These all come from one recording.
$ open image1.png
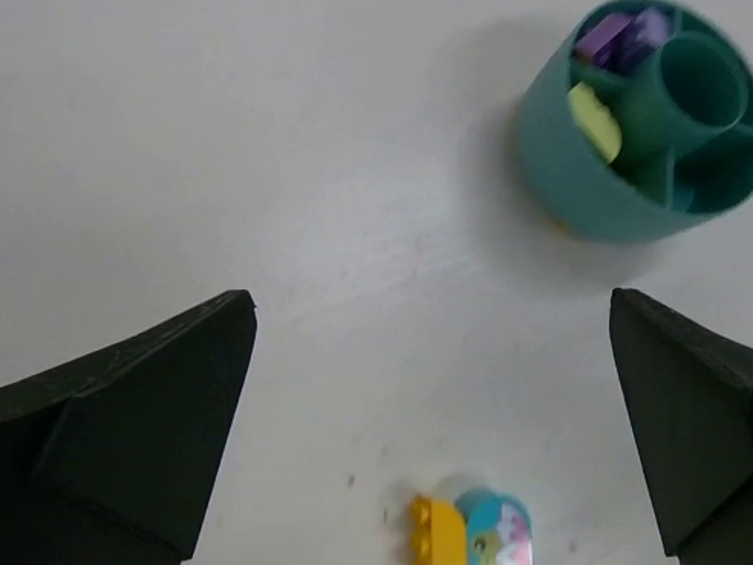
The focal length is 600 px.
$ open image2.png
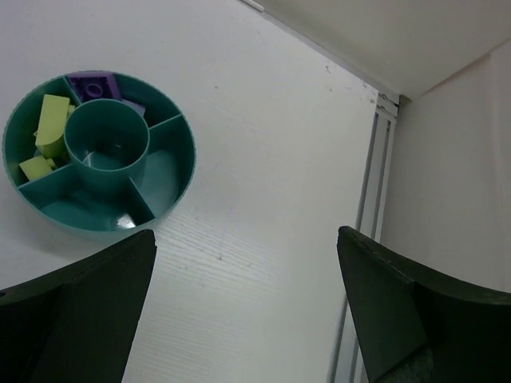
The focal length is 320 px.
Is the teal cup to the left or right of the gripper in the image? left
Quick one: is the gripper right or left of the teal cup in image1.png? left
